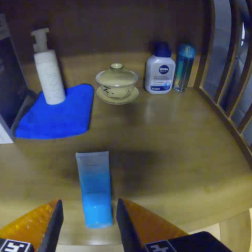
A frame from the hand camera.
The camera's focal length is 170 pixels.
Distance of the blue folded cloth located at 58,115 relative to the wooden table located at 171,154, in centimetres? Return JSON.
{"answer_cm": 19.9}
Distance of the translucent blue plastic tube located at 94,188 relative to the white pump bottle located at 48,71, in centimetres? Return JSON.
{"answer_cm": 24.3}
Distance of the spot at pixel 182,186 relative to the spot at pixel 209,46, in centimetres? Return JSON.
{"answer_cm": 32.6}
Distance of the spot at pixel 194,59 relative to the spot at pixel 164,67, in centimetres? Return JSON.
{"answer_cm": 10.6}
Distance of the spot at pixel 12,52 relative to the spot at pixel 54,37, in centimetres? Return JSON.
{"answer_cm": 9.2}
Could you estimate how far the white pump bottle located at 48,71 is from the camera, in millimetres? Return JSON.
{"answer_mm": 268}
